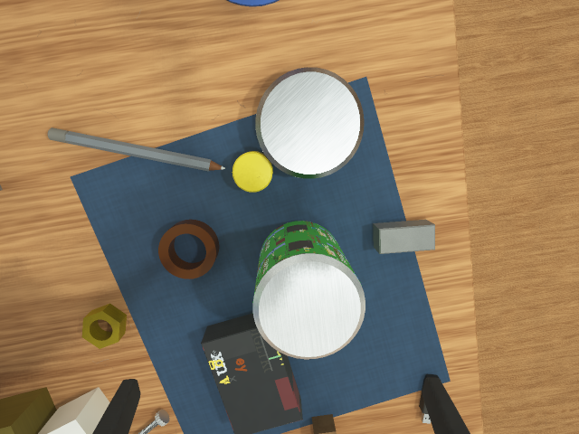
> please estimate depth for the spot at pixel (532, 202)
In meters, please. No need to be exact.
Depth: 1.29 meters.
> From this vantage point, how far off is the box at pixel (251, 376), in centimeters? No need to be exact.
Approximately 35 centimeters.
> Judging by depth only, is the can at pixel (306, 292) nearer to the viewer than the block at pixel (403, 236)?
Yes
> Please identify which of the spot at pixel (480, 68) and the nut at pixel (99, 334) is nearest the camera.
Going with the nut at pixel (99, 334).
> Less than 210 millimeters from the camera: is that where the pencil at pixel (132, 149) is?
No
